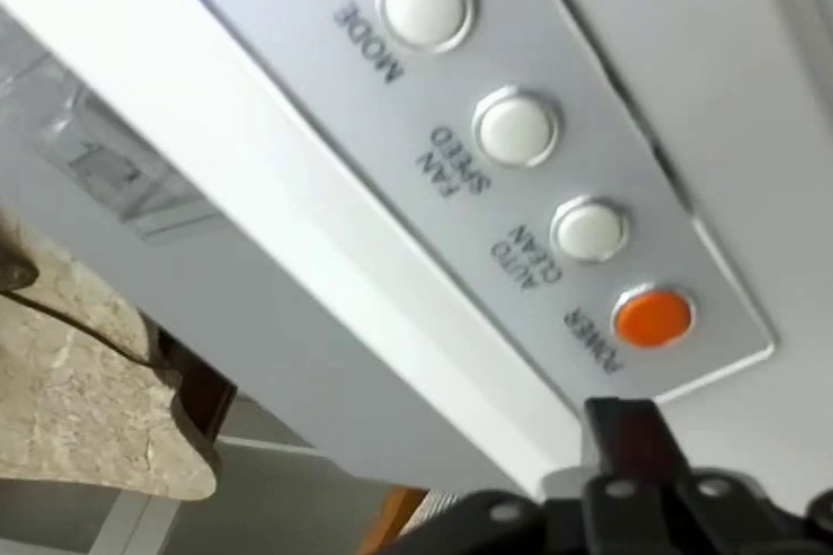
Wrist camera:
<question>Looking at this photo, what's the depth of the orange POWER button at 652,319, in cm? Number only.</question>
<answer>16.8</answer>
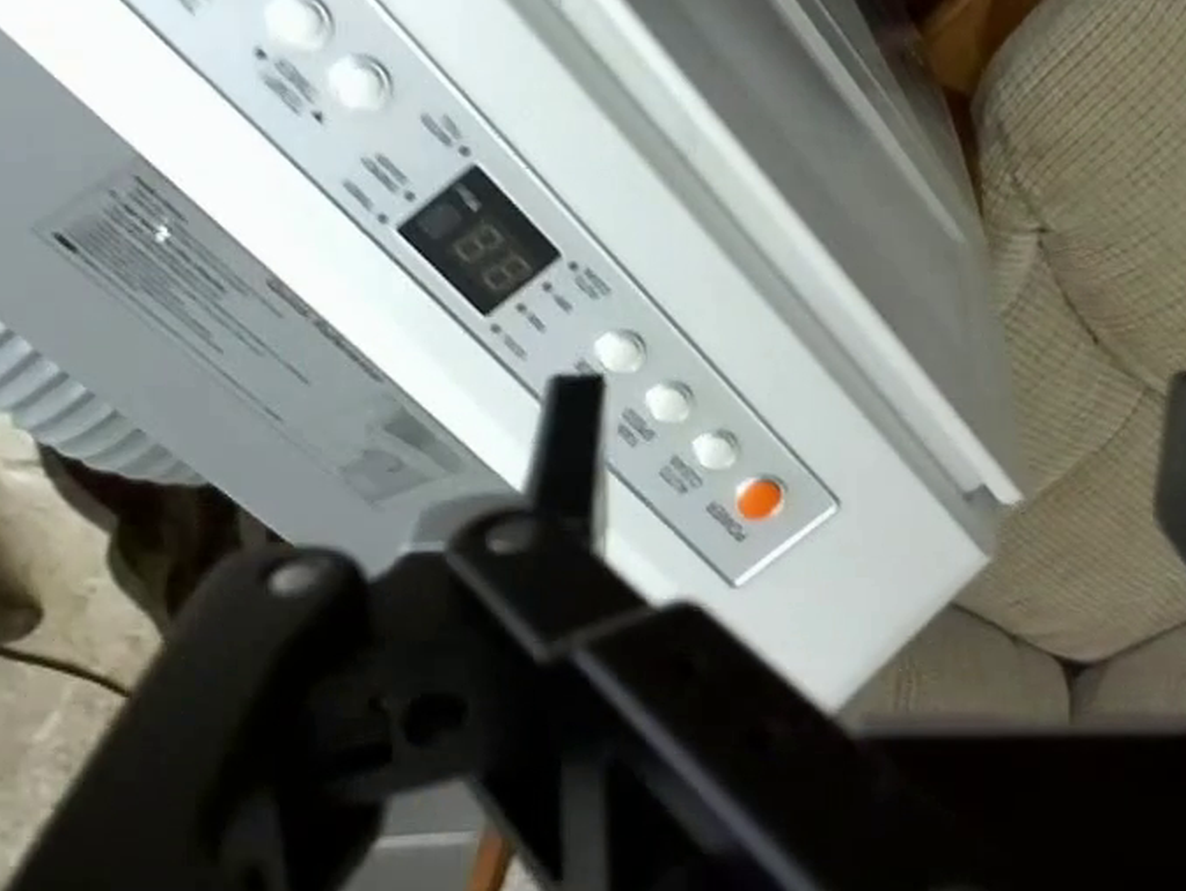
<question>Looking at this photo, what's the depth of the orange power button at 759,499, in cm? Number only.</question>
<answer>42.6</answer>
